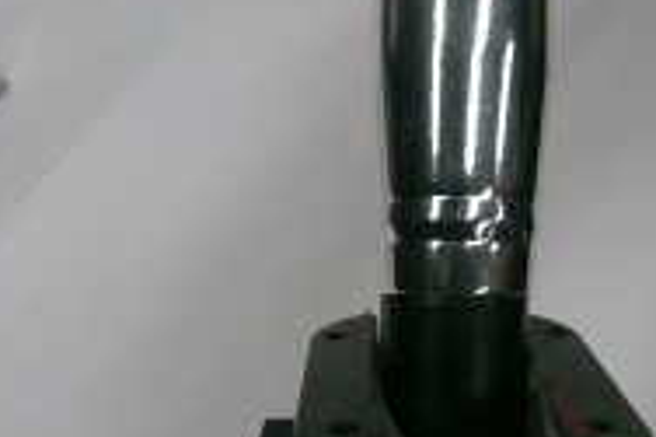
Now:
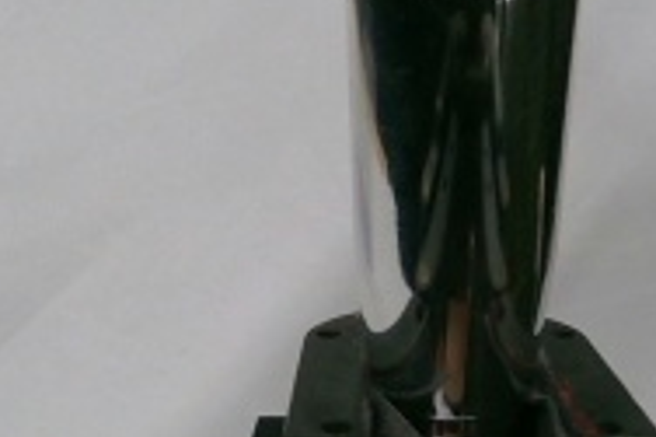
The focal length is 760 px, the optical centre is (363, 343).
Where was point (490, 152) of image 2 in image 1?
moved
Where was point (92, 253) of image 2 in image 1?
[132, 80]
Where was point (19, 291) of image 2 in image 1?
[60, 120]
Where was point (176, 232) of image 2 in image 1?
[217, 58]
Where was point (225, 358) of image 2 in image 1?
[277, 184]
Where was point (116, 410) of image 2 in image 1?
[171, 236]
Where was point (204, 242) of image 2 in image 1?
[247, 68]
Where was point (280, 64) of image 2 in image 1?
out of view
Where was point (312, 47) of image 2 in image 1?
out of view
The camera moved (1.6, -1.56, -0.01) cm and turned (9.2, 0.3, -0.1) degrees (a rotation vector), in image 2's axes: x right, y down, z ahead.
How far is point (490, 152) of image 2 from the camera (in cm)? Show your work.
Same point in image 1: it moved, so can't triangulate
Depth by eye ≈ 7.1 cm
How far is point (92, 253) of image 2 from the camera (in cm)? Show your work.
Same point in image 1: (132, 80)
Lens distortion: small
Without the rotation = (132, 80) rotated by (-9.2, -0.3, 0.1) degrees = (138, 210)
Shift in x = 138 − 92 = 46 px
Pixels from centre = 138 − 363 = -225 px
Depth = (focal length × move right − pixels from centre × move ahead) / shift = (760 × 1.6 − (-225) × (-0.01)) / 46 = (1216 − 2.25) / 46 = 1213.75 / 46 = 26.4 cm
